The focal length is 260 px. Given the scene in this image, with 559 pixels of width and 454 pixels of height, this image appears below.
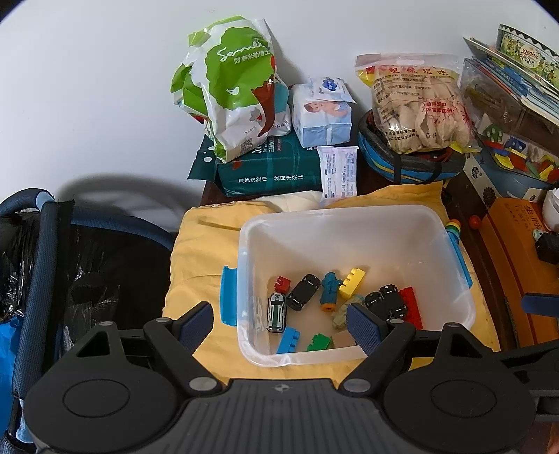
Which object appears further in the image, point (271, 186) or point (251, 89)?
point (271, 186)

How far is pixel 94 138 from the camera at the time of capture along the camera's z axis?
607 mm

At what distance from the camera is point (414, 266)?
388 mm

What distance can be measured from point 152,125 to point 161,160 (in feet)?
0.428

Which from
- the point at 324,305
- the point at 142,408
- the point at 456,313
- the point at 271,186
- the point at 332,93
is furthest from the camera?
the point at 271,186

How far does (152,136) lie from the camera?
0.645 m

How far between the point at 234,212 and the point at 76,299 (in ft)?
1.752

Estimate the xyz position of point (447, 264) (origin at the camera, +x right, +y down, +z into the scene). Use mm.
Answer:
(224, 24, 296)

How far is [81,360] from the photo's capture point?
5.4cm

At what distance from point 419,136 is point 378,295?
326 millimetres

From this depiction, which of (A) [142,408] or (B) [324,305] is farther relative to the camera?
(B) [324,305]

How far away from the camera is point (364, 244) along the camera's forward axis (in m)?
0.390

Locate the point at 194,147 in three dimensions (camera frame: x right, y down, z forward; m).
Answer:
(-0.249, -0.290, 0.693)

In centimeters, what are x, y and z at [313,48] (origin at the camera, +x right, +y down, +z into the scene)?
(7.7, -45.0, 45.9)

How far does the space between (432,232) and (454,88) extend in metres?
0.369

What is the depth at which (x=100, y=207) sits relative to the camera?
866mm

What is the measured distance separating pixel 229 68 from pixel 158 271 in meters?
0.610

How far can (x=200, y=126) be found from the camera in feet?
2.078

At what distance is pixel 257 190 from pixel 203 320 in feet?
1.521

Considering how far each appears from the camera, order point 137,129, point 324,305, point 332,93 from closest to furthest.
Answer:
point 324,305, point 332,93, point 137,129

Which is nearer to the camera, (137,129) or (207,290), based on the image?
(207,290)

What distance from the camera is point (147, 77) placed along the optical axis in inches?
19.19

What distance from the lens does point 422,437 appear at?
0.117 feet
